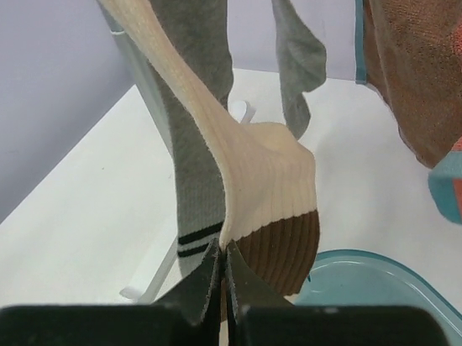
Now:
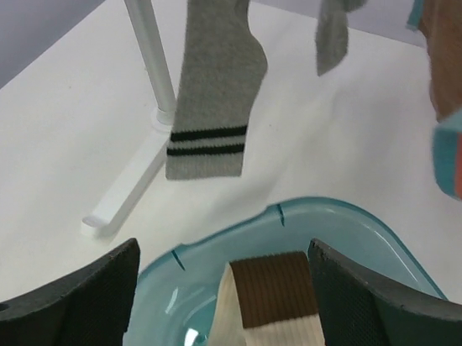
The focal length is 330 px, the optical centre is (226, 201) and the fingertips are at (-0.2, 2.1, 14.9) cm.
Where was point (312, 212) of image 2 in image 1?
[333, 265]
